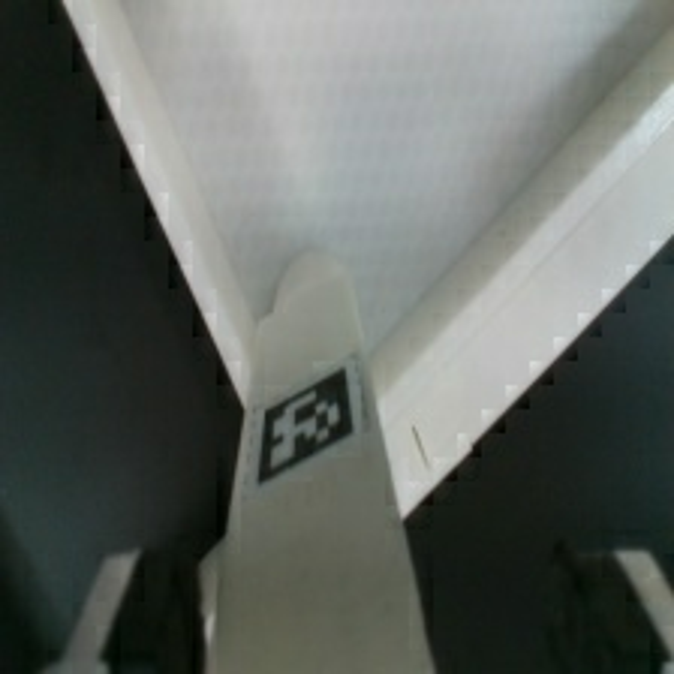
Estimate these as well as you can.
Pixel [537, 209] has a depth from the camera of 165 mm.
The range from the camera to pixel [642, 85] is 164 mm.
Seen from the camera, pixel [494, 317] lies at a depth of 163 mm.
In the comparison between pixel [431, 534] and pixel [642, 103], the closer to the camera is pixel [642, 103].
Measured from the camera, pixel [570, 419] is 205 mm away.
